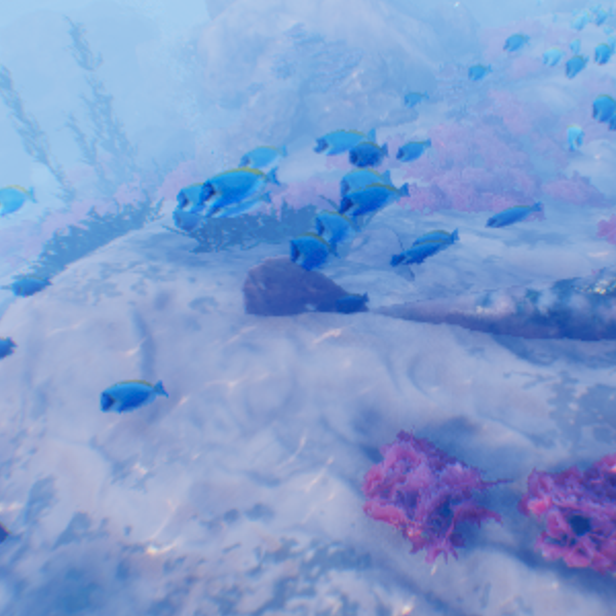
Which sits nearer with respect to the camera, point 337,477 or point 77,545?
point 337,477

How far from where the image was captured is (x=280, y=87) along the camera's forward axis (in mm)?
20829

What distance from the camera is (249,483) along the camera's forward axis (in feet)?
27.4

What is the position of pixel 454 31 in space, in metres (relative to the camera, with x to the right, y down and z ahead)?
(5.84, -10.97, 24.54)

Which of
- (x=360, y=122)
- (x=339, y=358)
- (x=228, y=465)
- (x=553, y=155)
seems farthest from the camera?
(x=360, y=122)

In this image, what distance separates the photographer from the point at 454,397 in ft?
28.1

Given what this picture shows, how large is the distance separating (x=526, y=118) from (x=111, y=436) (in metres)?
14.5

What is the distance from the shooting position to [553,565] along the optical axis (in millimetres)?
6470

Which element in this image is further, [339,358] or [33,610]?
[339,358]

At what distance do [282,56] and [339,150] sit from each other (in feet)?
49.1

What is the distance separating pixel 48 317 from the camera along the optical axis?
38.0ft

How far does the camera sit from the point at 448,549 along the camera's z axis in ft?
22.1

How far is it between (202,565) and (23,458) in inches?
144

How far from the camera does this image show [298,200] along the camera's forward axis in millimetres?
15364

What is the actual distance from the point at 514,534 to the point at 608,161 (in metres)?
13.7

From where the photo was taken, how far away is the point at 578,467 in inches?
286

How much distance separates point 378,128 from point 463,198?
6644 mm

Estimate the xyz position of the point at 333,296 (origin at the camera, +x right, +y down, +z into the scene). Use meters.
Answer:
(0.46, -0.20, 10.09)

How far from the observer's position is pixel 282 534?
7.61 m

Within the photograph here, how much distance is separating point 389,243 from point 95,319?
16.3 ft

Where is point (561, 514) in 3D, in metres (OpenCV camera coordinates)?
(2.58, 2.07, 6.47)

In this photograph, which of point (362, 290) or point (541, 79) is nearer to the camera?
point (362, 290)

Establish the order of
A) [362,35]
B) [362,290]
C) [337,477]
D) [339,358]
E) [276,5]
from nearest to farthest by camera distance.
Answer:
1. [337,477]
2. [339,358]
3. [362,290]
4. [362,35]
5. [276,5]
